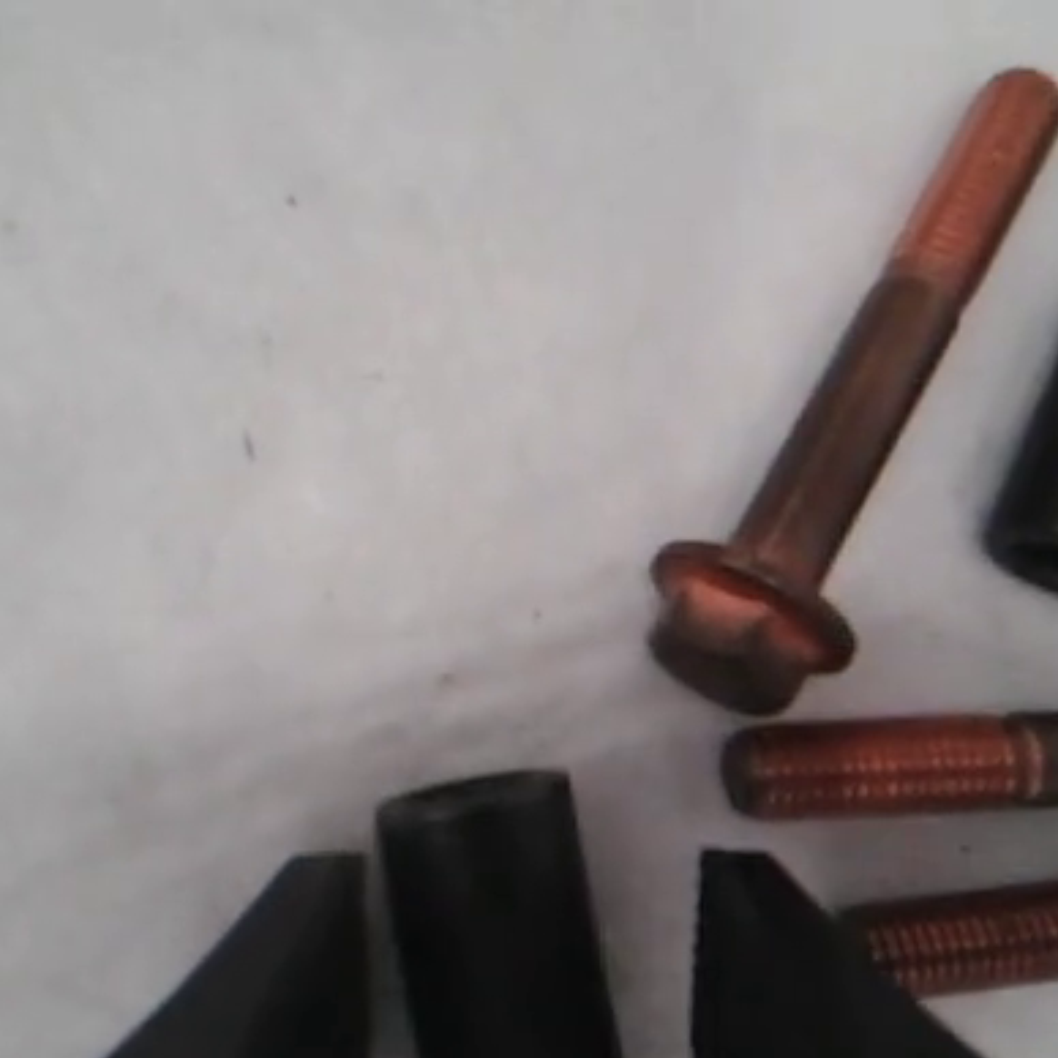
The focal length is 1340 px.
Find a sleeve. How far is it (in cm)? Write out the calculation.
Position in the image: (508, 996)
Endpoints: (408, 1009), (606, 971)
Size in the image = √((606 − 408)² + (1009 − 971)²) = 202 px
Actual size ≈ 1.7 cm
Depth = focal length × actual size ÷ size in the image = 1340 × 1.7 ÷ 202 = 11.3 cm
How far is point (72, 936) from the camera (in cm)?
11.6
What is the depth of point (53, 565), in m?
0.12
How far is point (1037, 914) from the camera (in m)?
0.13
